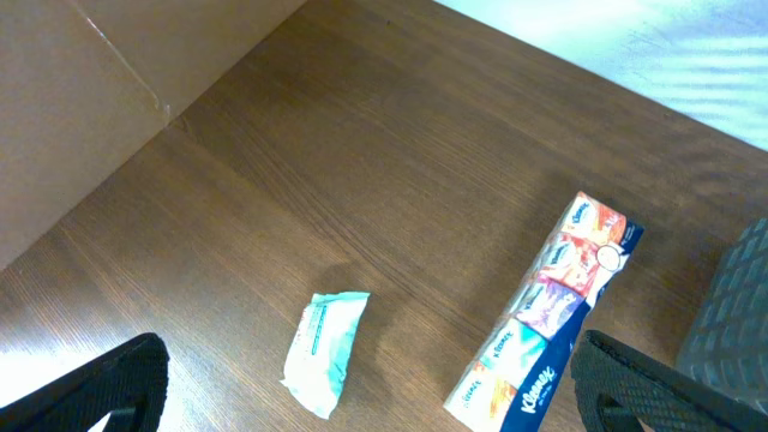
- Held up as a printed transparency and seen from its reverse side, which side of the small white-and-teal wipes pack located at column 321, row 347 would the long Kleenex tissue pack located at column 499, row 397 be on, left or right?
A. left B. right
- A
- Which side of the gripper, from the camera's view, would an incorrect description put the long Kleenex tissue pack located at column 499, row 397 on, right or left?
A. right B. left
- B
